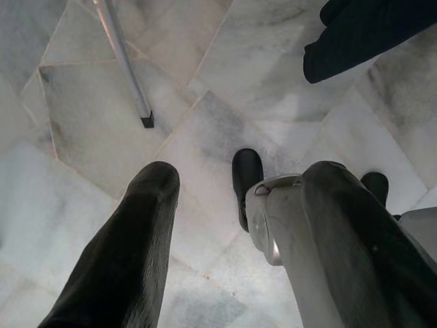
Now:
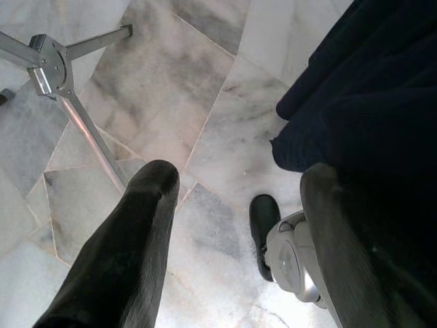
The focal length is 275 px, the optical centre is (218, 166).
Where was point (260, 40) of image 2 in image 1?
out of view
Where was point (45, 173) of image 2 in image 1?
[40, 68]
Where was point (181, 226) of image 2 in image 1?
[189, 135]
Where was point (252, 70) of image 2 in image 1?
out of view
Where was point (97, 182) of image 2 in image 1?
[100, 82]
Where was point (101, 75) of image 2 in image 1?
out of view
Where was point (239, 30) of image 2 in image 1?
out of view
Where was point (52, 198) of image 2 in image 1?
[49, 96]
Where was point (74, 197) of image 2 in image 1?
[74, 96]
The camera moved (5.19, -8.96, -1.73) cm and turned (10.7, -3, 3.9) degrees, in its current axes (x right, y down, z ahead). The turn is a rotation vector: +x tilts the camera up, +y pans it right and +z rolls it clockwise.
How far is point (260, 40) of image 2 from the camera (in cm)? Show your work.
In image 1: out of view, so can't triangulate
Depth by eye ≈ 65.7 cm
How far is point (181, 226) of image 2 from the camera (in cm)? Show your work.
In image 1: (189, 135)
Lens distortion: small
Without the rotation = (189, 135) rotated by (-10.7, 3, -3.9) degrees = (203, 188)
Shift in y = 188 − 226 = -38 px
Pixels from centre = 188 − 166 = 22 px
Depth = (focal length × move down − pixels from centre × move ahead) / shift = (275 × (-8.96) − 22 × (-1.73)) / (-38) = (-2464 − (-38.06)) / (-38) = -2425.94 / (-38) = 63.8 cm
